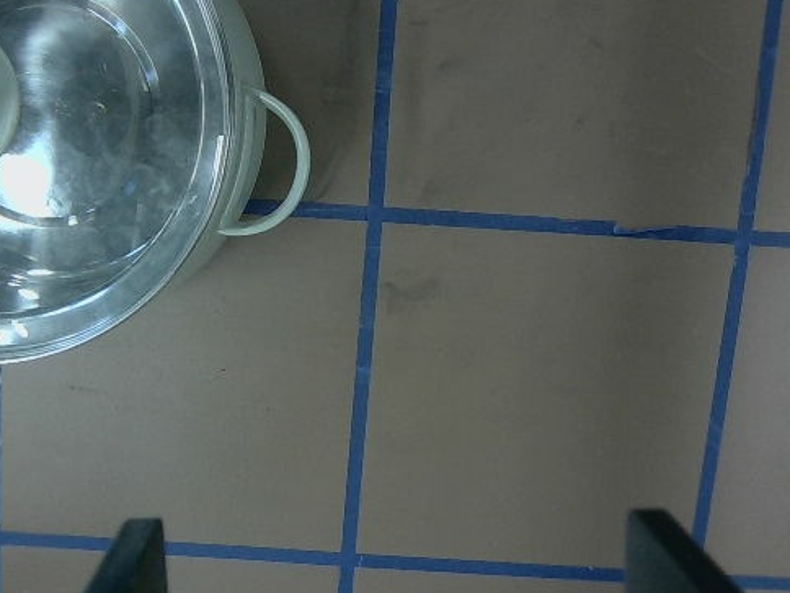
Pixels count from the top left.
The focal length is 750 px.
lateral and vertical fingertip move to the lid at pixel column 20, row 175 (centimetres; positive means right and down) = -17.1, -7.5
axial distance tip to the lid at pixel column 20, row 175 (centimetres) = 23.1
